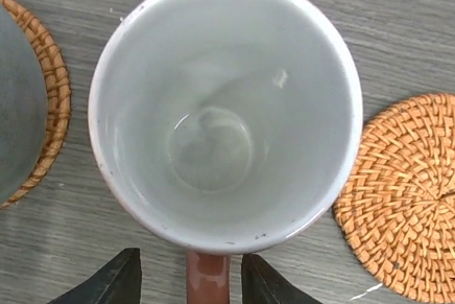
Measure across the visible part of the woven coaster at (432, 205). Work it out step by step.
True size ≈ 9.8 cm
Opposite edges: (432, 94), (432, 302)
Size in the image = 302 - 94 = 208 px
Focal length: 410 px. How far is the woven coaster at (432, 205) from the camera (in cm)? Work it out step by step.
Depth = focal length · true size / size in the image = 410 · 9.8 / 208 = 19.3 cm
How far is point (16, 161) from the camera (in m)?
0.141
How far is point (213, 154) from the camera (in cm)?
14.6
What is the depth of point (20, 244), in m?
0.193
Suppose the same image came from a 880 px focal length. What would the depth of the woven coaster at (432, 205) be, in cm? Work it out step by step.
Depth = focal length · true size / size in the image = 880 · 9.8 / 208 = 41.5 cm
